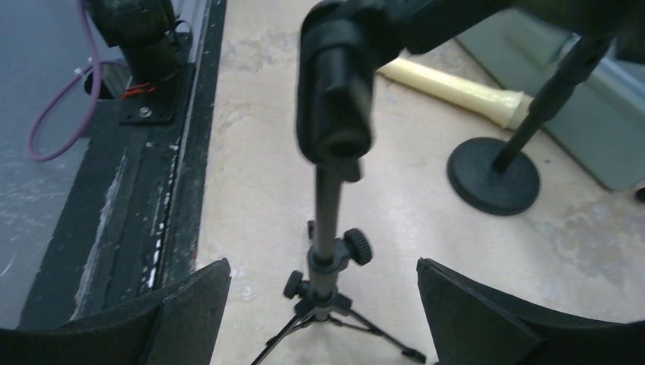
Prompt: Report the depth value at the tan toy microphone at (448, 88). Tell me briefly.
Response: It's roughly 18.0 inches from the lens.

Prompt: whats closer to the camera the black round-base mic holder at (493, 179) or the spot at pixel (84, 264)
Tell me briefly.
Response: The spot at pixel (84, 264), by the look of it.

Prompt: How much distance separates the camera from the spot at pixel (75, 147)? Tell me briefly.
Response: Looks like 16.0 inches.

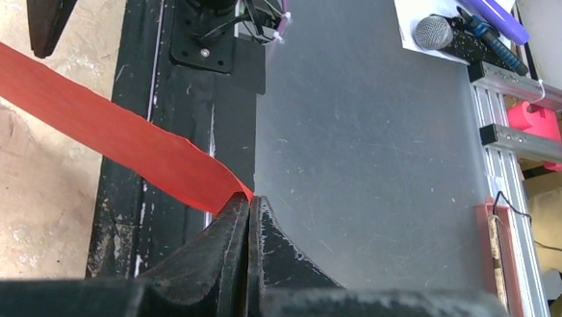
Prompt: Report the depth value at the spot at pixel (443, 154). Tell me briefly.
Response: It's roughly 23.7 inches from the lens.

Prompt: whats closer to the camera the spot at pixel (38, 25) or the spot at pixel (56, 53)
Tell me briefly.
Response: The spot at pixel (38, 25), by the look of it.

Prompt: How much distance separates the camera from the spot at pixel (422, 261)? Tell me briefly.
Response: Looks like 20.7 inches.

